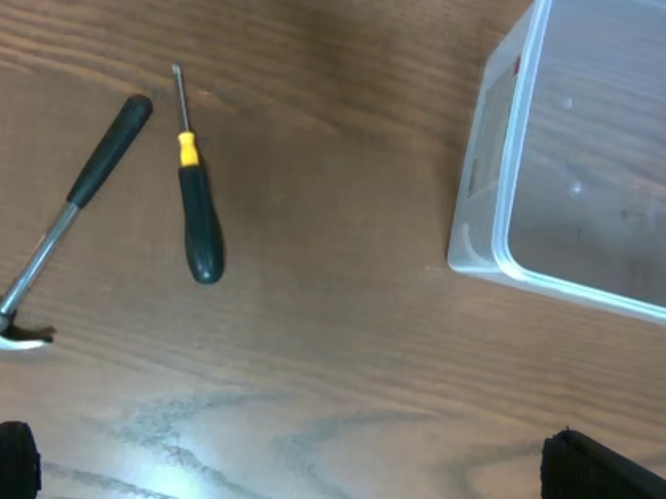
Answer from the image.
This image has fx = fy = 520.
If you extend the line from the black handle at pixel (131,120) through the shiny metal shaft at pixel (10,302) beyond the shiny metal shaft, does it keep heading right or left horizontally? left
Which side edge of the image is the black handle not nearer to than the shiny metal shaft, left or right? left
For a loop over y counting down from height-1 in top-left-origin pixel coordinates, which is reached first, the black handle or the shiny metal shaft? the shiny metal shaft
